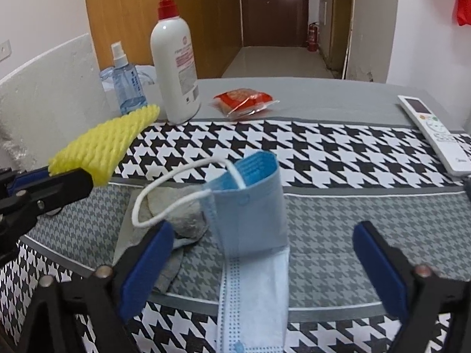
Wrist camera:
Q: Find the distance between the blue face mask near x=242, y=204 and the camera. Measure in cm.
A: Close to 10.4 centimeters.
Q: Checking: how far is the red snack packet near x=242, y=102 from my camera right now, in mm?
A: 310 millimeters.
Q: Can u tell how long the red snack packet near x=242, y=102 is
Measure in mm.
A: Roughly 75 millimeters at its longest.
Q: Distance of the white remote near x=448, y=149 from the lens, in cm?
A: Roughly 23.0 centimeters.
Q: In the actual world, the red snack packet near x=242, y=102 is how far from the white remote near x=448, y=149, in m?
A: 0.283 meters or so.
